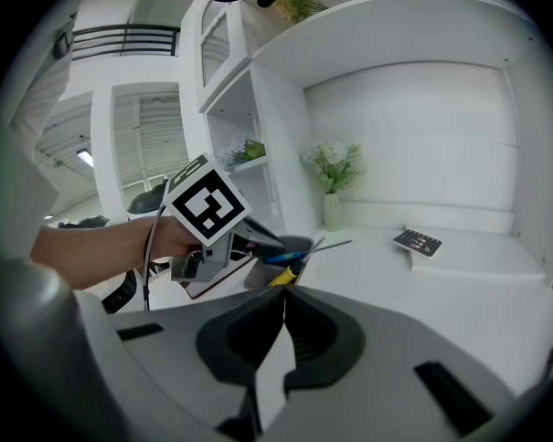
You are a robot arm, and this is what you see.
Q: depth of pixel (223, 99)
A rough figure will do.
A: 13 inches.
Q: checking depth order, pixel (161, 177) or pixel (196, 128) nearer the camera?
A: Pixel (196, 128).
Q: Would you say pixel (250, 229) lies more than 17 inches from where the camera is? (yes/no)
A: No.
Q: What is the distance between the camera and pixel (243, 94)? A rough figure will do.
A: 13 inches.
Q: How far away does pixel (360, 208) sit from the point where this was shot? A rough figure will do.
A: 16 inches.
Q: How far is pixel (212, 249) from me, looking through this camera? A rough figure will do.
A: 6 inches.
